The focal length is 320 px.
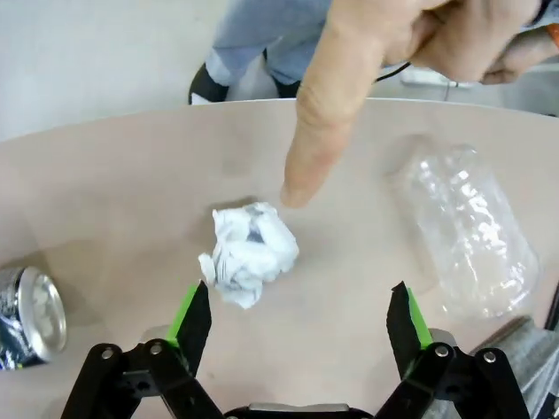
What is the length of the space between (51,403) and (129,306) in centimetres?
11.5

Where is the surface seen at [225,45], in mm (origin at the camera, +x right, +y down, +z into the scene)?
(-109, -328, 582)

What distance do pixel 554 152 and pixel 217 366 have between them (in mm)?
445

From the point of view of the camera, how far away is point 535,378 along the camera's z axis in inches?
9.18

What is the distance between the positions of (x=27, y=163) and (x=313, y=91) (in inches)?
6.32

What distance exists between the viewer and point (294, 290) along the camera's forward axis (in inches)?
8.12

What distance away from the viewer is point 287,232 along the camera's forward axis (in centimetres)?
17.0

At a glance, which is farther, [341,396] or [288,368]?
[341,396]

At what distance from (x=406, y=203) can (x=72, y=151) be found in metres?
0.222

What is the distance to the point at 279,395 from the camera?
21.9cm

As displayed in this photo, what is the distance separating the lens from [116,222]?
0.164m

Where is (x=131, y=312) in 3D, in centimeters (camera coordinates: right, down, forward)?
(-9.0, 6.2, 17.4)

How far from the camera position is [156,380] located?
8.2cm

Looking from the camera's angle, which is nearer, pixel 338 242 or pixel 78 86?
pixel 338 242

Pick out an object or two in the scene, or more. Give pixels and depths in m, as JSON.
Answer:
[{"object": "crumpled white paper ball", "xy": [248, 253], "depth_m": 0.148}, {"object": "dark can", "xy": [27, 316], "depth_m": 0.115}]

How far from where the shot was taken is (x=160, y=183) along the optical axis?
0.556 ft

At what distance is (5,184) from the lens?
137 millimetres

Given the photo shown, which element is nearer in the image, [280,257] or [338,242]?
[280,257]
